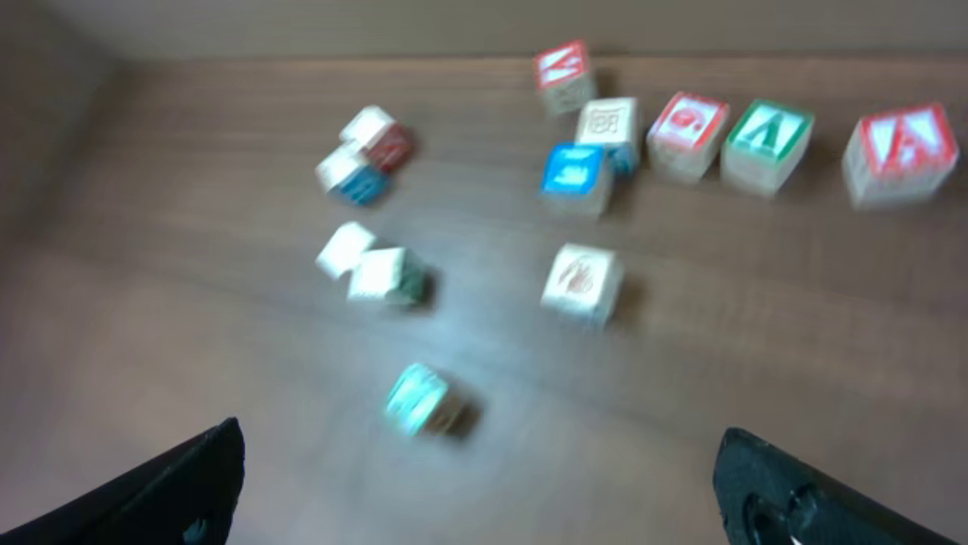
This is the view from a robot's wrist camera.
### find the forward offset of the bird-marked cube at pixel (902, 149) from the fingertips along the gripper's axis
~15.4 centimeters.

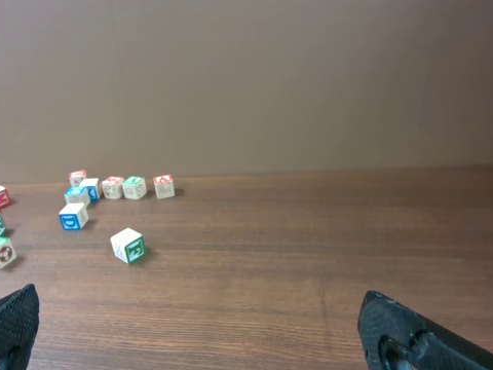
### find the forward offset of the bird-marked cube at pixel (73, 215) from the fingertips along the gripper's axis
~36.4 centimeters.

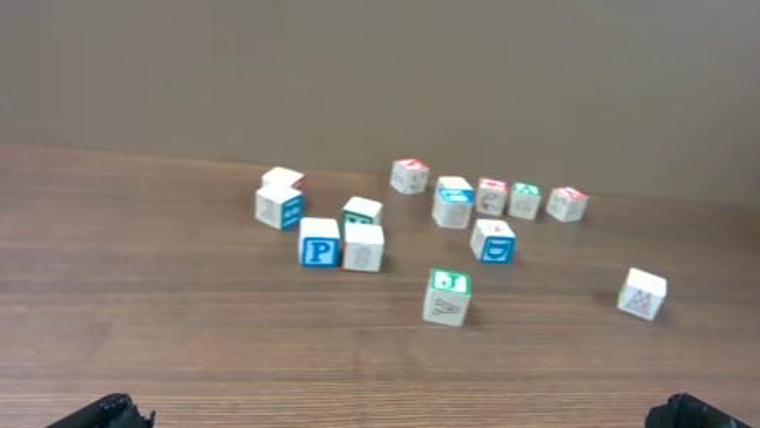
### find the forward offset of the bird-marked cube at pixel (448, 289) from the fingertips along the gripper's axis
~27.0 centimeters.

